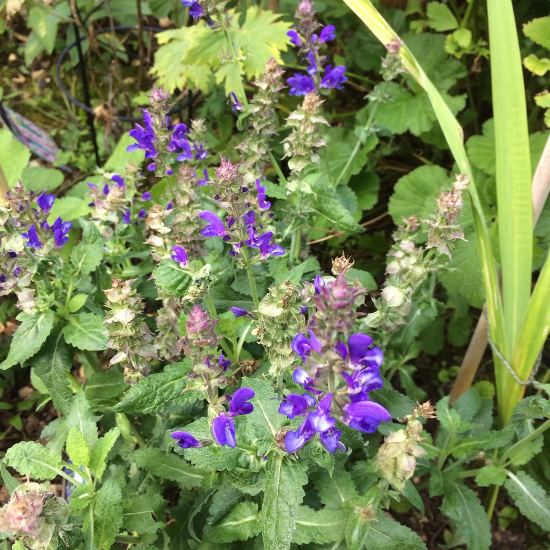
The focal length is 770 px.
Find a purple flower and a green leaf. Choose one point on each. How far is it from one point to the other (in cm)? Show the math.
Purple flower: at (365, 416), depth ≈ 48.6 cm
Green leaf: at (55, 370), depth ≈ 64.2 cm
Gap in the image plane ≈ 24.0 cm
Depth gap = 64.2 - 48.6 = 15.6 cm
Straight-line distance = √(gap in the image plane² + depth gap²) = √(24.0² + 15.6²) = 28.6 cm
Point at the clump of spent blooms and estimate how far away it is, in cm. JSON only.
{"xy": [128, 331], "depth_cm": 54.5}
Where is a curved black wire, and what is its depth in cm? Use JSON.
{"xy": [89, 109], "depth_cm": 100.3}
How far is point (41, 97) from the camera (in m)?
1.239
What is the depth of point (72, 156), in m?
1.130
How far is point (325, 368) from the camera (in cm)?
46.3
